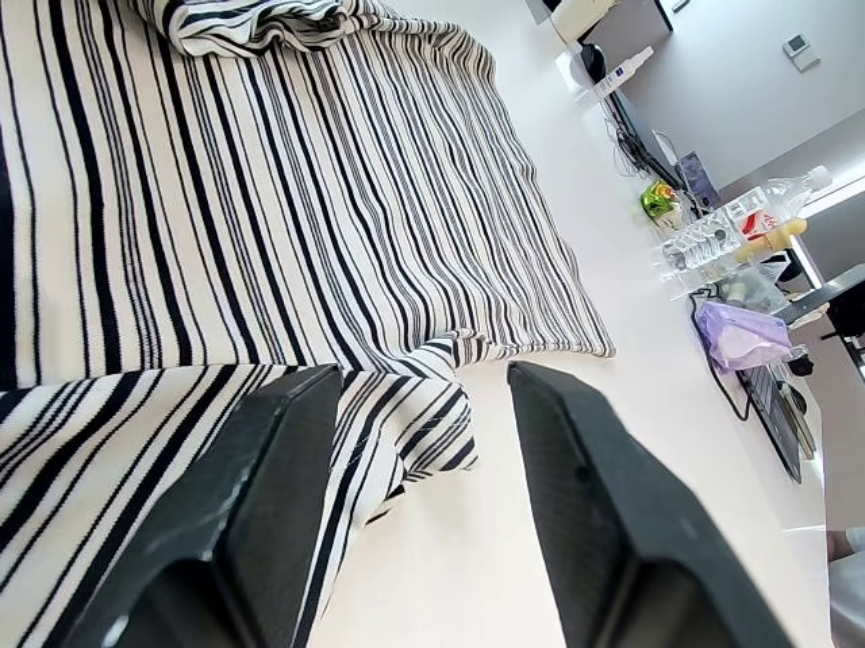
The purple bag lies at roughly 59.4 cm from the camera.
The span of the purple bag from edge to edge is 11.8 cm.
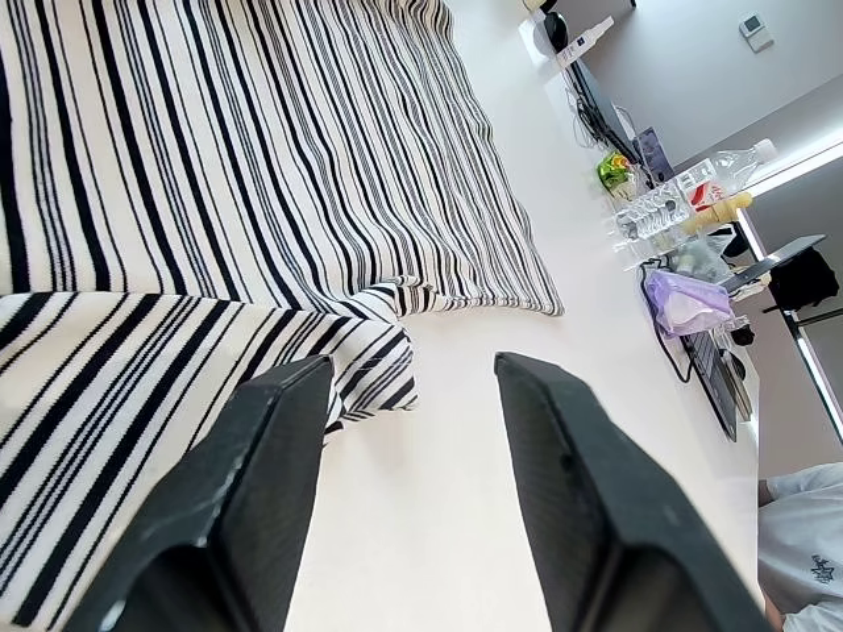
The cloth @ [244, 183] lies at roughly 16.2 cm from the camera.
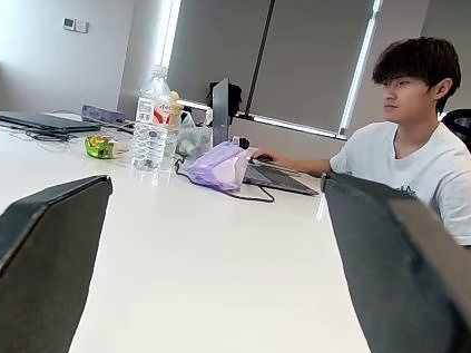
The T-shirt lies at roughly 92.5 cm from the camera.
